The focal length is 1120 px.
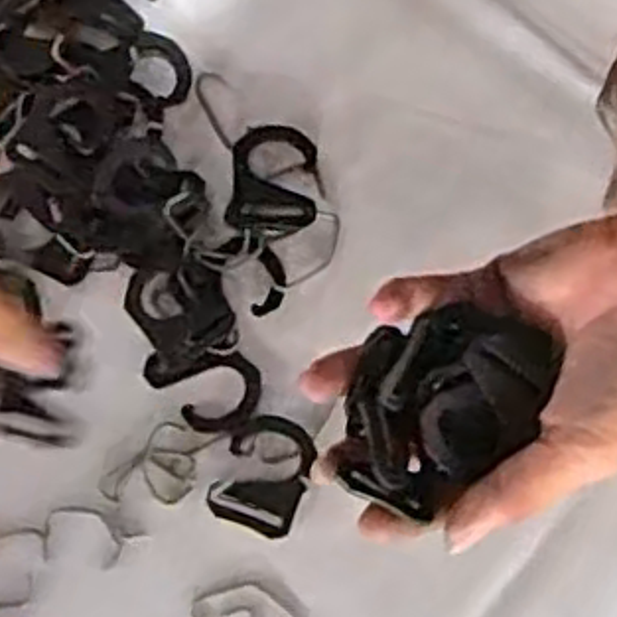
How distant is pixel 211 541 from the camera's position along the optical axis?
42.7 cm

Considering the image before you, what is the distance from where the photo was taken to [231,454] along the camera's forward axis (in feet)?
1.425

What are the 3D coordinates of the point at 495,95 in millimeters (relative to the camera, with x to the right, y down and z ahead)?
(77, -88, 462)

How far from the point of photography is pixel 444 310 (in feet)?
1.201

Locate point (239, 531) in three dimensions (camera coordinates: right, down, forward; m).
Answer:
(-0.026, 0.085, 0.427)

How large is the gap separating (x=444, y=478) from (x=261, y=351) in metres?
0.114

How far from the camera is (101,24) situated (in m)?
0.477

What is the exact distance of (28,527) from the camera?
1.406 feet

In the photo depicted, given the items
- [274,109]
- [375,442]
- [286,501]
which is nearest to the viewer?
[375,442]

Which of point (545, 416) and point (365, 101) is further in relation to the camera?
point (365, 101)

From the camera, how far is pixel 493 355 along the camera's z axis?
0.365 m

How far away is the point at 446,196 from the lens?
45.4 centimetres

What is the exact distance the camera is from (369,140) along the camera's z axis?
1.525ft

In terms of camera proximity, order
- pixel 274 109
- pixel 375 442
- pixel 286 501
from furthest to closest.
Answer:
1. pixel 274 109
2. pixel 286 501
3. pixel 375 442

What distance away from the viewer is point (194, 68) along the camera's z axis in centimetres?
47.5

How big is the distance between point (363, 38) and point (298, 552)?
216 mm

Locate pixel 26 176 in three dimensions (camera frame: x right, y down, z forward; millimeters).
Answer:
(-116, -54, 459)

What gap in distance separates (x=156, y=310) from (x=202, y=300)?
0.019m

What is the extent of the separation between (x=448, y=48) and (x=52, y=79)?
167 mm

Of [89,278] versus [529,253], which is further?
[89,278]

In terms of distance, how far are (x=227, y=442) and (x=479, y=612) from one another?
116 millimetres

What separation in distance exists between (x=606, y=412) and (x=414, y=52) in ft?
0.648

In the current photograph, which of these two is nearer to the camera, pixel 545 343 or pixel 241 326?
pixel 545 343
